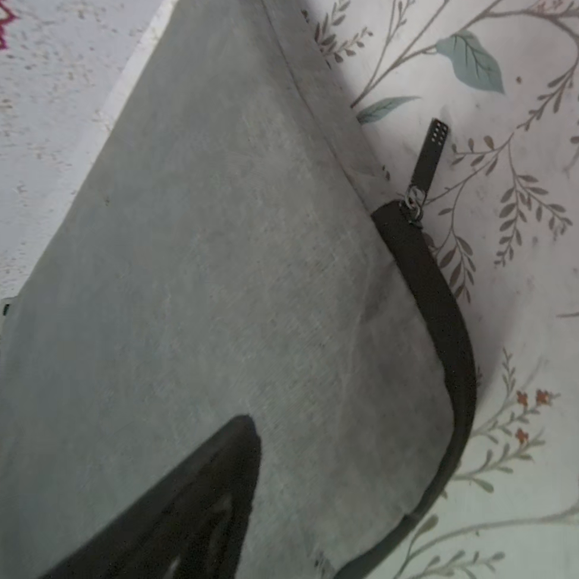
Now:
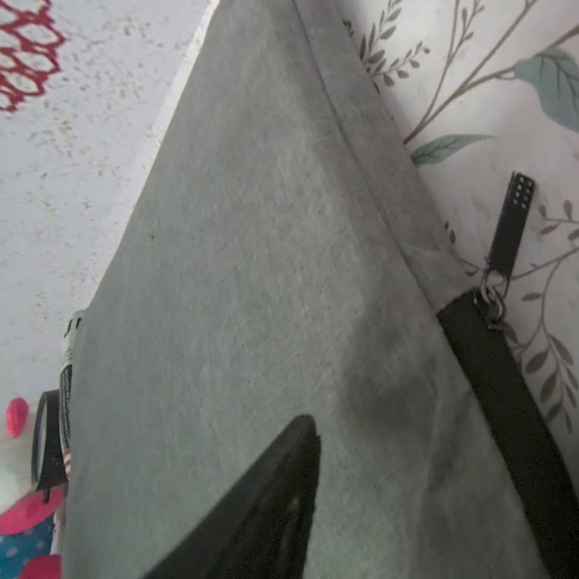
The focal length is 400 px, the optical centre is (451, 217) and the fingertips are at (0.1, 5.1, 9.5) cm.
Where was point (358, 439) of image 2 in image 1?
[307, 310]
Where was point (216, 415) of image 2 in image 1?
[176, 336]
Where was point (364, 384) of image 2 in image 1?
[313, 268]
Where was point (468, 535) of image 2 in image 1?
[388, 344]
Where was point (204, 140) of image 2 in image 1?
[168, 107]
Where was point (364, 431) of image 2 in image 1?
[312, 304]
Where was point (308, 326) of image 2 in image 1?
[267, 237]
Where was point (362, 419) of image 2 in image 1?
[311, 294]
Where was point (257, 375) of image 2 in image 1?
[220, 289]
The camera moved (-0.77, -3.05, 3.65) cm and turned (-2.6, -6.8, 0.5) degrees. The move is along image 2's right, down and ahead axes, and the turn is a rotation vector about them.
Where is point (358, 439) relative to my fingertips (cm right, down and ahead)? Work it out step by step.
Match in image 1: (307, 310)
Lens distortion: small
Corrected for the turn = (307, 310) rotated by (2.6, 6.8, -0.5) degrees = (360, 289)
Parallax in y = 289 - 439 = -150 px
Pixels from centre = 289 - 217 = 72 px
Depth = (focal length * move down - pixels from centre * move ahead) / parallax = (400 * (-3.05) - 72 * 3.65) / (-150) = (-1220 - 262.8) / (-150) = -1482.8 / (-150) = 9.9 cm
Right of the camera: about -2.3 cm
Down from the camera: about 5.1 cm
From the fingertips = (right, down, depth) - fingertips = (-2.3, 5.1, 9.9) - (0.1, 5.1, 9.5) = (-2.4, 0.0, 0.4) cm
Between the fingers? maybe
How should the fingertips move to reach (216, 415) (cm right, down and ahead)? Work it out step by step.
Match in image 1: (176, 336)
Lens distortion: small
Corrected for the turn = (176, 336) rotated by (2.6, 6.8, -0.5) degrees = (244, 311)
Parallax in y = 311 - 415 = -104 px
Pixels from centre = 311 - 217 = 94 px
Depth = (focal length * move down - pixels from centre * move ahead) / parallax = (400 * (-3.05) - 94 * 3.65) / (-104) = (-1220 - 343.1) / (-104) = -1563.1 / (-104) = 15.0 cm
Right of the camera: about -8.9 cm
Down from the camera: about 6.9 cm
From the fingertips = (right, down, depth) - fingertips = (-8.9, 6.9, 15.0) - (0.1, 5.1, 9.5) = (-9.0, 1.8, 5.5) cm
Between the fingers? no
